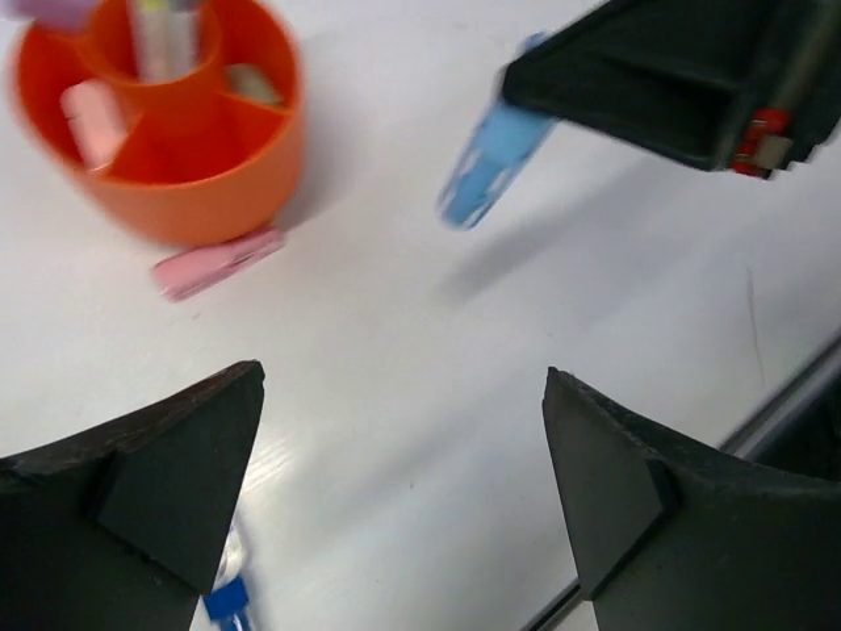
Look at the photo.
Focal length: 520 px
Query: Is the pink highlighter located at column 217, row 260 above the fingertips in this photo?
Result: Yes
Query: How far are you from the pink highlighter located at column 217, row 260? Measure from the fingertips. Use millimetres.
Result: About 234 millimetres
